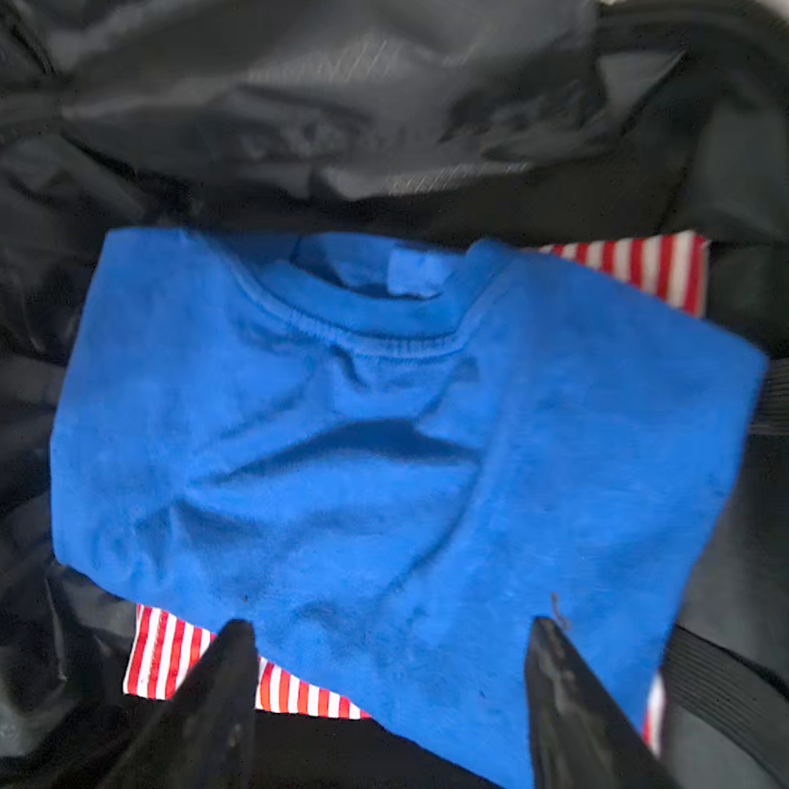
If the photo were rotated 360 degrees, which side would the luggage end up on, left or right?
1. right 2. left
2
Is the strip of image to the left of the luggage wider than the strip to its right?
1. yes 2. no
2
